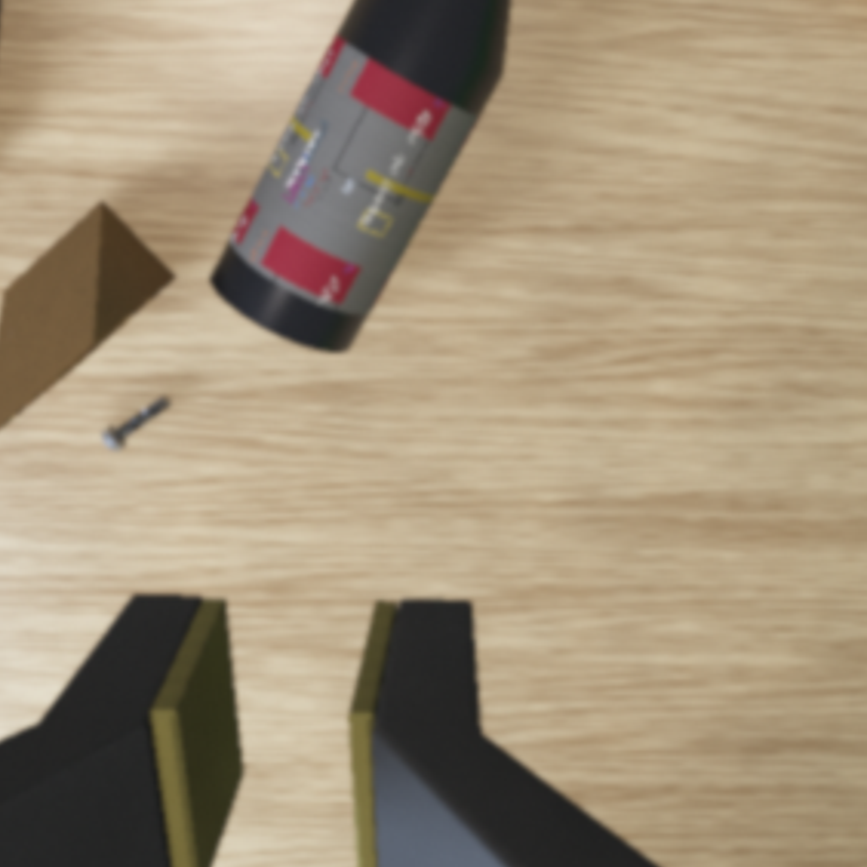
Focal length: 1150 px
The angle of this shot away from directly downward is 21 deg.
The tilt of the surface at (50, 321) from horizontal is 67 deg.
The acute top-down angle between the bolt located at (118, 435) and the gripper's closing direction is 36 deg.
